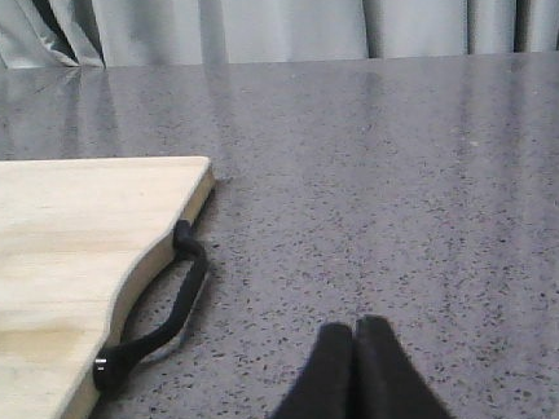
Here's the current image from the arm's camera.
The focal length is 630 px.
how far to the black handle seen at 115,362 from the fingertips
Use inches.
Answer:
~5.7 in
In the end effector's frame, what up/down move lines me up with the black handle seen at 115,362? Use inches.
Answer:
down: 2.6 in
